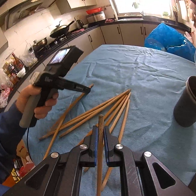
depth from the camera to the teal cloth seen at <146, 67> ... 0.303m
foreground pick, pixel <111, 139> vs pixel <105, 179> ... Pixel <111, 139>
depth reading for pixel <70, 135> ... 0.229m
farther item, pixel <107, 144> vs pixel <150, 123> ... Pixel <150, 123>
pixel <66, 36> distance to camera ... 1.084m
